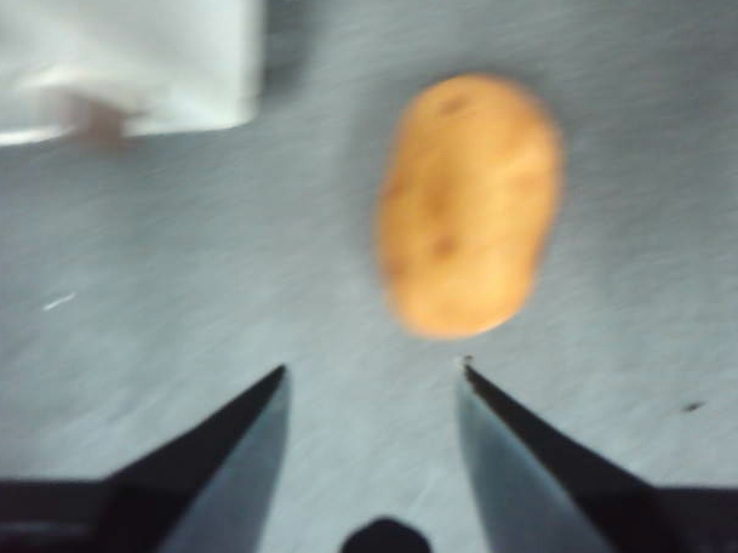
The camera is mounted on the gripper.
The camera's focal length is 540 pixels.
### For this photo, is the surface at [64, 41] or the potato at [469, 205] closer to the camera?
The surface at [64, 41]

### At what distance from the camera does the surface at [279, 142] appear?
About 255 millimeters

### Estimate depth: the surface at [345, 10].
About 248 millimeters

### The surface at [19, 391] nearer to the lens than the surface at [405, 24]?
No

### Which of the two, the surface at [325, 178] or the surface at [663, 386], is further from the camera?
The surface at [325, 178]

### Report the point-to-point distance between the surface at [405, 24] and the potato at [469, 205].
About 104 millimeters

